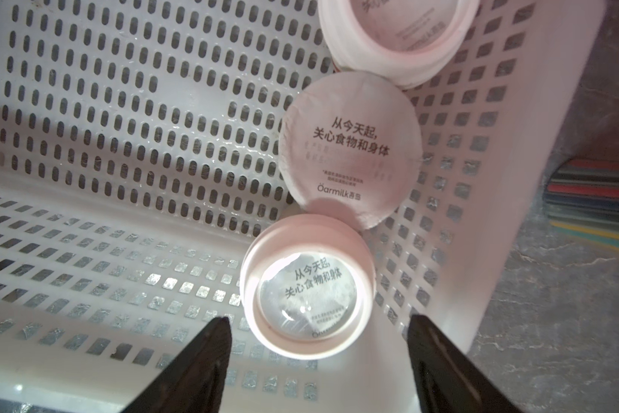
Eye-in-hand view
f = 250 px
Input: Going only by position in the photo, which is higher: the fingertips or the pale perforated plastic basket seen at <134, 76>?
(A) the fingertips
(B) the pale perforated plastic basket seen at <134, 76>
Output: (B) the pale perforated plastic basket seen at <134, 76>
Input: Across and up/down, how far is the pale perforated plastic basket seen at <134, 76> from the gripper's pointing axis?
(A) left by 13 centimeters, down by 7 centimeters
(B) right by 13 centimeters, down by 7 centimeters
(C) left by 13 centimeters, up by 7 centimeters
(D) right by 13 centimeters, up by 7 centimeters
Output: (C) left by 13 centimeters, up by 7 centimeters
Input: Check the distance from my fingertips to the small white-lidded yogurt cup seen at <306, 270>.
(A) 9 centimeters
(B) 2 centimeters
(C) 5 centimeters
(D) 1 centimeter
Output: (C) 5 centimeters
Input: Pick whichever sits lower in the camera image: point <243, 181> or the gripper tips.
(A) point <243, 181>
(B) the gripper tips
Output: (B) the gripper tips
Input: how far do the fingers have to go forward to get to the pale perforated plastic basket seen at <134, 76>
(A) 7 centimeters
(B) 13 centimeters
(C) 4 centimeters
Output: (B) 13 centimeters
